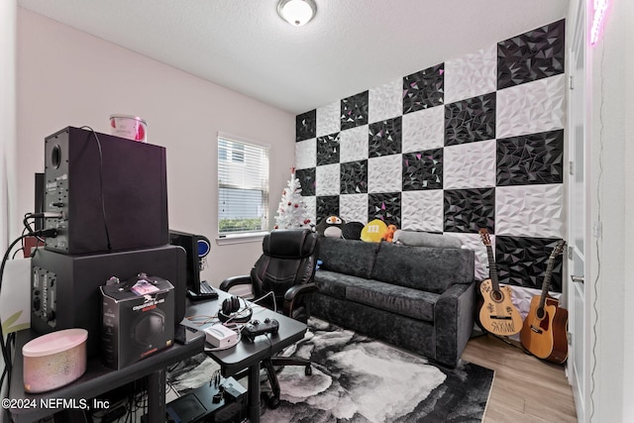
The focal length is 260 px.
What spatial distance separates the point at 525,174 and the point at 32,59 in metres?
4.47

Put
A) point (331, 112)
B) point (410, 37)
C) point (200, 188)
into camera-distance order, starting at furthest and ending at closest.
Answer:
point (331, 112)
point (200, 188)
point (410, 37)

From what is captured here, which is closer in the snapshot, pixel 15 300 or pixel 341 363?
pixel 15 300

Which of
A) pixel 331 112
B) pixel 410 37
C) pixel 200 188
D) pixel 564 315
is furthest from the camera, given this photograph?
pixel 331 112

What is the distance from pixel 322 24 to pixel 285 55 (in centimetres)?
62

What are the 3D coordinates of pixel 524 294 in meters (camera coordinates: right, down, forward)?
(1.94, 0.78, 2.45)

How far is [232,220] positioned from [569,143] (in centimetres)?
370

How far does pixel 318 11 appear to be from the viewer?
2.16m

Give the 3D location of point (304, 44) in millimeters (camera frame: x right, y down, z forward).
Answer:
(-122, -1656, 2594)

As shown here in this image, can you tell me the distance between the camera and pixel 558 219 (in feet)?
7.57

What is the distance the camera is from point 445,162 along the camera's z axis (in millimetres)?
2951

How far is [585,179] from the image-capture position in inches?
52.6

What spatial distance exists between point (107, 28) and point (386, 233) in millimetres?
3505

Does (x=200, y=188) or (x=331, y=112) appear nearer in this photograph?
(x=200, y=188)

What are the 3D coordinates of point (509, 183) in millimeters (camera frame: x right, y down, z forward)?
(1881, -271, 2561)

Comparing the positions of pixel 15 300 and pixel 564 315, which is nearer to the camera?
pixel 15 300

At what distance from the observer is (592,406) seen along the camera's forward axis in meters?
1.11

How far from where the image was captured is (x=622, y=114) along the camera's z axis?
0.75m

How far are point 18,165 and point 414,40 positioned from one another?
11.9 ft

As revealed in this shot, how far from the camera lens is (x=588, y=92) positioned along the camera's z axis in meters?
1.29

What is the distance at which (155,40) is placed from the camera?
2.57m

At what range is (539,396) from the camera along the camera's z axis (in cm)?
179

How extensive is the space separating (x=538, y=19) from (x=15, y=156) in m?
4.38
